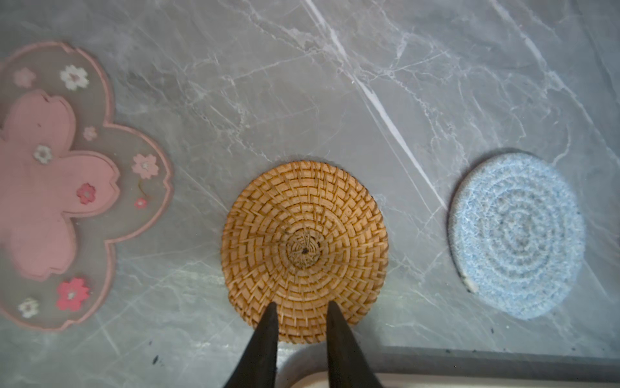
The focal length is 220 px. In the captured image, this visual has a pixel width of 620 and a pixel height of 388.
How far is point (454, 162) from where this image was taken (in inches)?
6.13

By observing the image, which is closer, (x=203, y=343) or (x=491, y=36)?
(x=203, y=343)

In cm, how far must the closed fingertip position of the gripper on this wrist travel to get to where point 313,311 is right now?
5.0

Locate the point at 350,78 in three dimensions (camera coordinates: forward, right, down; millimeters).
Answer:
(149, 33, -71)

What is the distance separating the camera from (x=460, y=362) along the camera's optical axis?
0.152m

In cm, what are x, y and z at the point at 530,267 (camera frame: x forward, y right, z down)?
(15.4, 16.2, 5.2)

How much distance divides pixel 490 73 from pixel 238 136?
0.188m

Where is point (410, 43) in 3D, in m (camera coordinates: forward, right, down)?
(0.154, 0.077, -0.098)

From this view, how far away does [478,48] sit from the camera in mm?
160

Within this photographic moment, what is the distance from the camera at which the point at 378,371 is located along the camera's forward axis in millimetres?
146

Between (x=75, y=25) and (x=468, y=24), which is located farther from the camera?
(x=468, y=24)

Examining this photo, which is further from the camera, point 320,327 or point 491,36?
point 491,36

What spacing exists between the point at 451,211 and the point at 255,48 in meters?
0.169

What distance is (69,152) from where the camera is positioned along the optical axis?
12.9 centimetres

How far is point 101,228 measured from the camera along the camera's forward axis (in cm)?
13.0

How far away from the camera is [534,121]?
16.3 centimetres

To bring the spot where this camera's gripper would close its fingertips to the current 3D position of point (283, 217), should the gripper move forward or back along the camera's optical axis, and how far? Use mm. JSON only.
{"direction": "forward", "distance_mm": 44}

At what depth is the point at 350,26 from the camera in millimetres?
150

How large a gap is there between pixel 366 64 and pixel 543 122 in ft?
0.466

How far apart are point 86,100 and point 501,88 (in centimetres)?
28.0

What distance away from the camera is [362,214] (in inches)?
5.61

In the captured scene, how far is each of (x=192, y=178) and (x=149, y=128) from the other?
3.9 centimetres

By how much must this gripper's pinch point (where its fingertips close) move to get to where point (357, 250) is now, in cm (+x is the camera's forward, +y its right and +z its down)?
(4.8, 3.6, -1.4)

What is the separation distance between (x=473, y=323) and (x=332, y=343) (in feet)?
0.472

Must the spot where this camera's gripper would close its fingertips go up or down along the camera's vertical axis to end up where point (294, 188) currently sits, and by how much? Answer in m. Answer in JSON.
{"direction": "up", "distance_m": 0.052}
